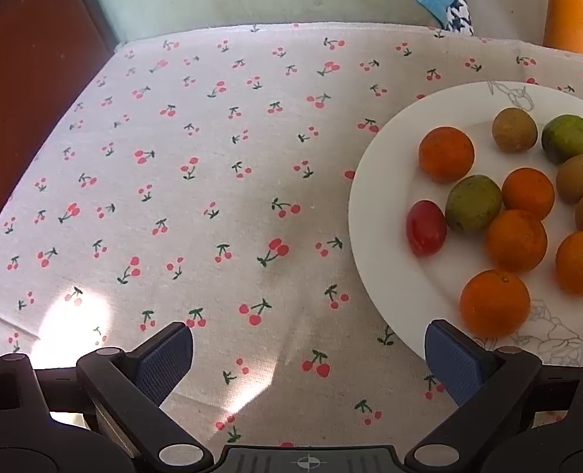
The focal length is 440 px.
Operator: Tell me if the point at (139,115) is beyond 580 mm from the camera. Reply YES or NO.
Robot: NO
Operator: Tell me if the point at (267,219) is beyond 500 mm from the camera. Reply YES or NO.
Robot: NO
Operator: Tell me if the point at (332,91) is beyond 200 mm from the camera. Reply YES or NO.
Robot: YES
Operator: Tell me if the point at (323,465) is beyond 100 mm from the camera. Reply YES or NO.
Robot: NO
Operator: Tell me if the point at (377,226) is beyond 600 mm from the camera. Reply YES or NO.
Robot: NO
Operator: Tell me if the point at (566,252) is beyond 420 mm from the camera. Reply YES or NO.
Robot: NO
